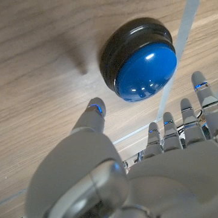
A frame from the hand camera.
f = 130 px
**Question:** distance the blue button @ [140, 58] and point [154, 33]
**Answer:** Approximately 28mm.

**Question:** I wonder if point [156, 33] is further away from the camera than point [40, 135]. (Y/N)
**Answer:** N

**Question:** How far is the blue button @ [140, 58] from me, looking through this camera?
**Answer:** Approximately 122mm.

